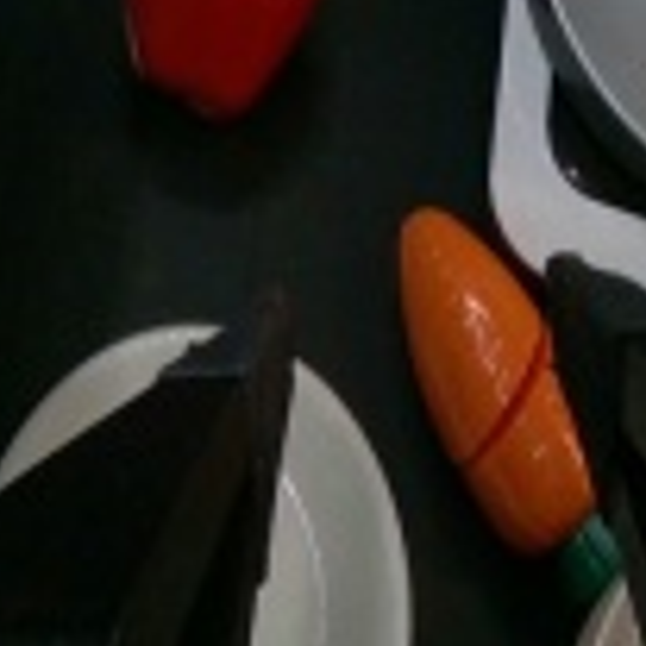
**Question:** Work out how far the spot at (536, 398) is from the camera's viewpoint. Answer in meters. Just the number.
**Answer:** 0.221

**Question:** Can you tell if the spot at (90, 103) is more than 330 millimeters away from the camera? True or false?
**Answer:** False

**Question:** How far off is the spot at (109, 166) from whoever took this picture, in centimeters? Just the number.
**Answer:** 25.9

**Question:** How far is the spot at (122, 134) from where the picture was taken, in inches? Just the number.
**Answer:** 10.3

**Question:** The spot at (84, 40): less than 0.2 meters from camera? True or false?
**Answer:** False

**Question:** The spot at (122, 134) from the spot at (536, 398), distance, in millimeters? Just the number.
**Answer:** 119

